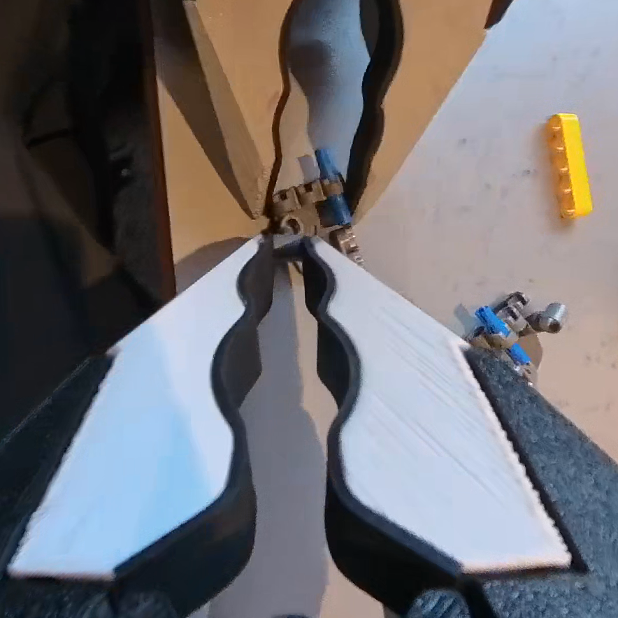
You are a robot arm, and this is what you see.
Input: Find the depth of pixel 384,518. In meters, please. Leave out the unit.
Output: 0.070
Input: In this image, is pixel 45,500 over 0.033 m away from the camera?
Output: yes
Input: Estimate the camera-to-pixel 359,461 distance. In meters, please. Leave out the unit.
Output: 0.077
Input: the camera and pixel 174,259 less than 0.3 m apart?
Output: yes
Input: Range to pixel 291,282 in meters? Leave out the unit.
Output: 0.179
